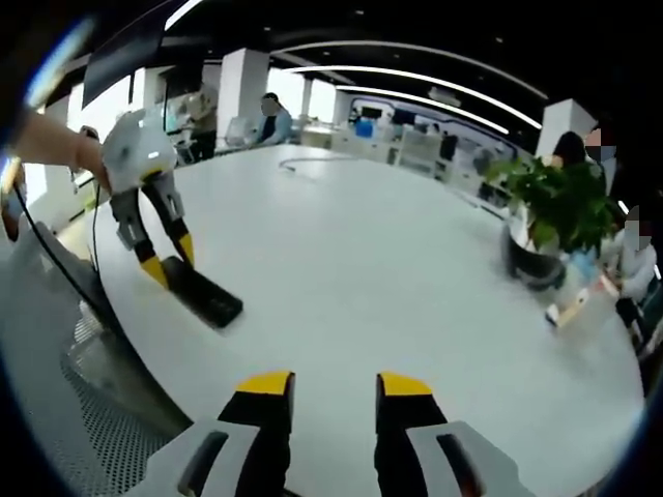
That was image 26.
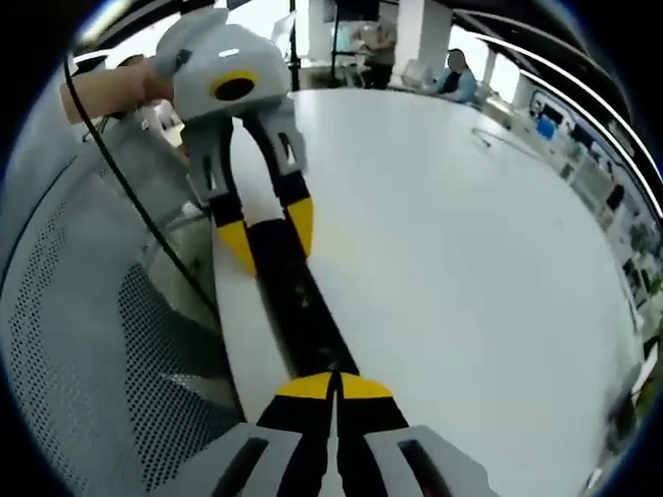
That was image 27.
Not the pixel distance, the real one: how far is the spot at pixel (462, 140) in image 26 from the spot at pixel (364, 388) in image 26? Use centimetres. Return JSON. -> {"answer_cm": 531.6}
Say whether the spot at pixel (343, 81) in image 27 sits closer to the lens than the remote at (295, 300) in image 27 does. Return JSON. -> {"answer": false}
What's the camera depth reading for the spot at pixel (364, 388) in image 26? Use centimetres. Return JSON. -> {"answer_cm": 16.8}
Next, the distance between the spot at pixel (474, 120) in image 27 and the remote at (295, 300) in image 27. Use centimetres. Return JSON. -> {"answer_cm": 90.7}
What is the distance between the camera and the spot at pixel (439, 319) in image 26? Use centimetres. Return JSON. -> {"answer_cm": 24.1}
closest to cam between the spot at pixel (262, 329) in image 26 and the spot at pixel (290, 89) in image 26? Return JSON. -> {"answer": "spot at pixel (262, 329) in image 26"}
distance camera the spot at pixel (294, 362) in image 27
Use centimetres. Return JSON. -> {"answer_cm": 12.9}
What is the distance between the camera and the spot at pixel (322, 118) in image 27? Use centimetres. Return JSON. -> {"answer_cm": 37.9}
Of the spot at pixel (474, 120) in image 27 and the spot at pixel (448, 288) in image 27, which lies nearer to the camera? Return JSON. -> {"answer": "spot at pixel (448, 288) in image 27"}
